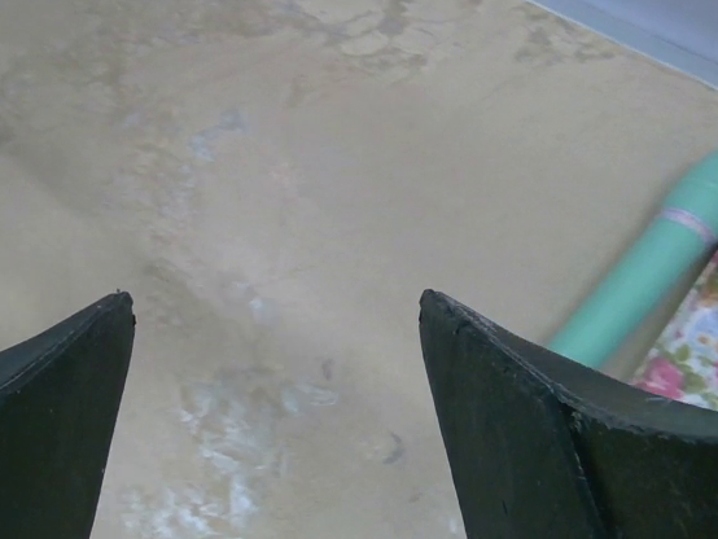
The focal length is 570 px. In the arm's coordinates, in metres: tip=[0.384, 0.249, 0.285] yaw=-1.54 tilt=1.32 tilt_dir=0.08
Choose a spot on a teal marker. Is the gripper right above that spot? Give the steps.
Teal marker: at (713, 196)
Going straight down, the gripper lands at: (349, 459)
Offset right in the image ≈ 0.245 m
Offset up in the image ≈ 0.144 m
Image right, in the arm's axes = (cos(yaw), sin(yaw)) = (cos(-1.54), sin(-1.54)) = (0.031, -1.000)
Image up, in the arm's axes = (-sin(yaw), cos(yaw)) = (1.000, 0.031)
Move = offset right × image right + offset up × image up = 0.245 × (0.031, -1.000) + 0.144 × (1.000, 0.031) = (0.152, -0.241) m
New position = tip + move = (0.384, 0.249) + (0.152, -0.241) = (0.536, 0.008) m
Distance to move = √(0.152² + (-0.241)²) = 0.285 m
Lined up (within 0.02 m)? 0.285 ≥ 0.02, so no
